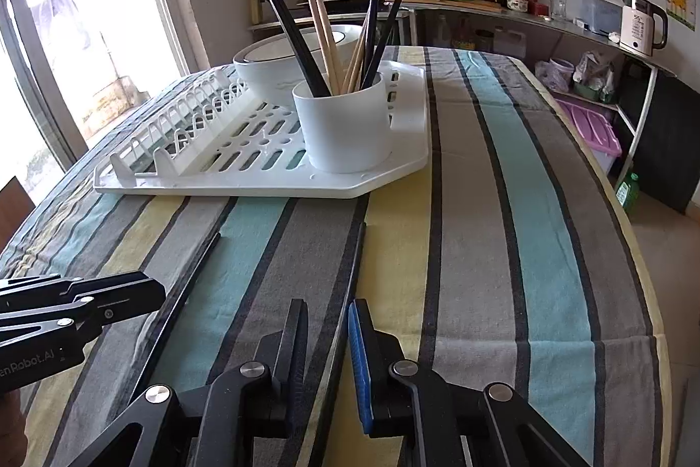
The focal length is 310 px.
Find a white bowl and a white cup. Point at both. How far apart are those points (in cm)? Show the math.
White bowl: at (267, 64), depth ≈ 25.9 cm
White cup: at (345, 130), depth ≈ 20.0 cm
Gap across the image ≈ 11.3 cm
Depth gap = 25.9 - 20.0 = 5.9 cm
Total distance = √(gap across the image² + depth gap²) = √(11.3² + 5.9²) = 12.7 cm
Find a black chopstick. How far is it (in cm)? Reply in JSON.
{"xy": [303, 55], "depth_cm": 21.4}
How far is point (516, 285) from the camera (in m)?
0.15
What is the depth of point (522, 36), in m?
0.95
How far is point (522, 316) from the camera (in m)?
0.14
